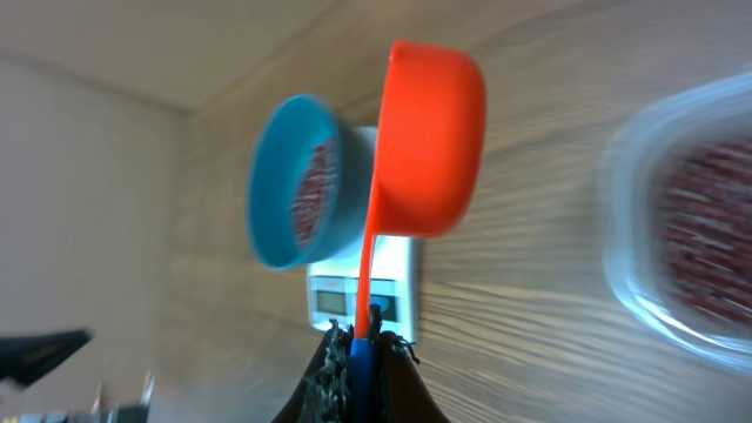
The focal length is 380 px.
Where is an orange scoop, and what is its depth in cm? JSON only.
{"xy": [431, 121], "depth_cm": 9.9}
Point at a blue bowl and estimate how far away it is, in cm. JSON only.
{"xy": [303, 125], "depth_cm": 40.7}
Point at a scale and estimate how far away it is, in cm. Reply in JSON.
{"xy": [333, 274], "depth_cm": 41.8}
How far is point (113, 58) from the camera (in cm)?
74.7
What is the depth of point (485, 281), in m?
0.30
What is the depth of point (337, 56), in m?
0.52
